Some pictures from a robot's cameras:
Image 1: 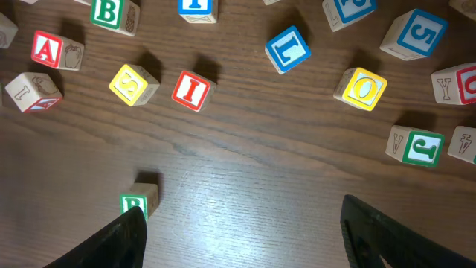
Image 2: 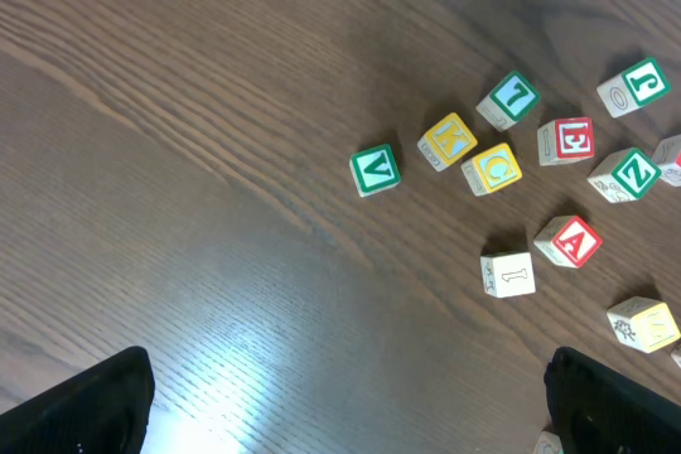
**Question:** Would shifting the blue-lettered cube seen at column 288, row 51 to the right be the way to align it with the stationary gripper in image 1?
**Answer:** No.

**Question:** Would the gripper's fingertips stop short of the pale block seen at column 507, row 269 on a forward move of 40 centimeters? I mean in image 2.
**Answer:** No.

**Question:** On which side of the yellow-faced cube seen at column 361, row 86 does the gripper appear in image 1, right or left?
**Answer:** Left.

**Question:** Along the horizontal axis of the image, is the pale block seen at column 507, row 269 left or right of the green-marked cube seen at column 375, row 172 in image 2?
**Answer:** Right.

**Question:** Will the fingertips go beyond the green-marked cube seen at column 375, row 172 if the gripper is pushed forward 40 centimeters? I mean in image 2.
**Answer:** Yes.

